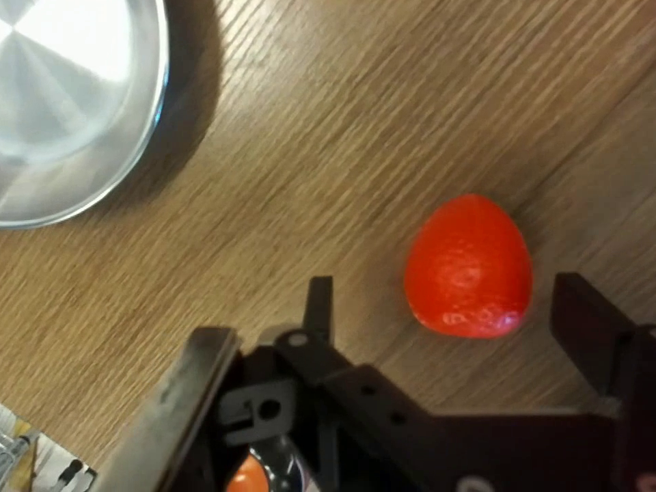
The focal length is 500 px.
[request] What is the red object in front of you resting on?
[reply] On the wooden surface
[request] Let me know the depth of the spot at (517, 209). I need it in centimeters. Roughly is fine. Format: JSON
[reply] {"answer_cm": 18}
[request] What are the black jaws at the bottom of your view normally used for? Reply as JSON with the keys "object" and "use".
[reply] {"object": "gripper jaws", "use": "grasping and holding objects"}
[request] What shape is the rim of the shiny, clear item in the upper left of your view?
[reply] Its rim is curved and looks circular, though only part of it is in view.
